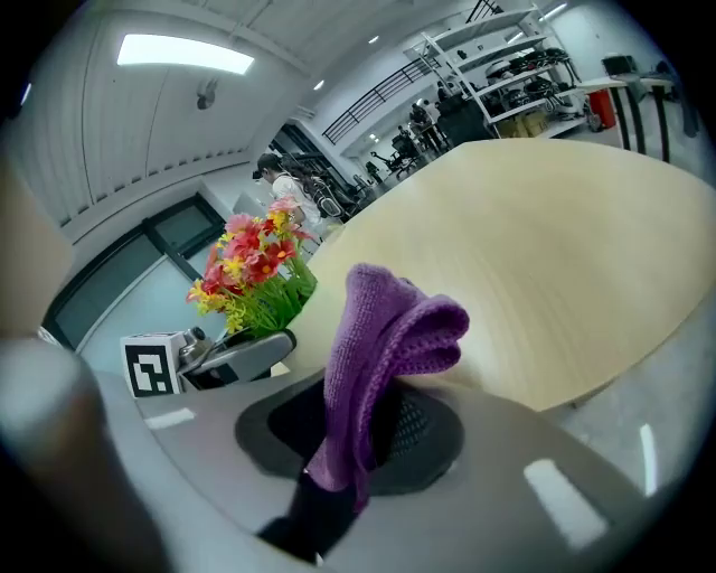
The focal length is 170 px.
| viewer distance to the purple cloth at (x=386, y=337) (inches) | 3.3 |
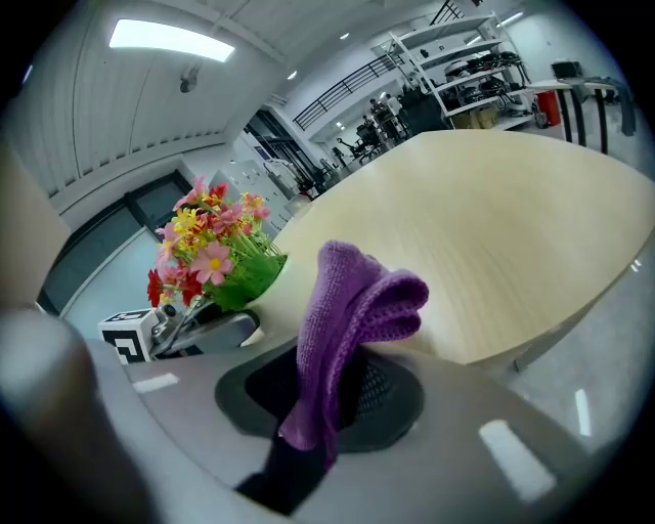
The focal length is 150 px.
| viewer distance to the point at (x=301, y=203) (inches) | 33.1 |
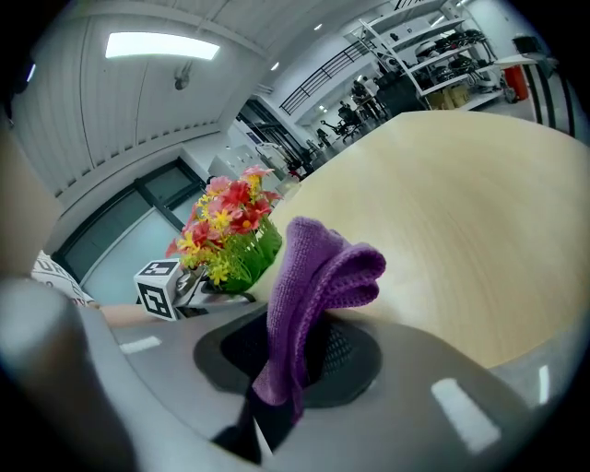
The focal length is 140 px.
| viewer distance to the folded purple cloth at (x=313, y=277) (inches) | 3.2 |
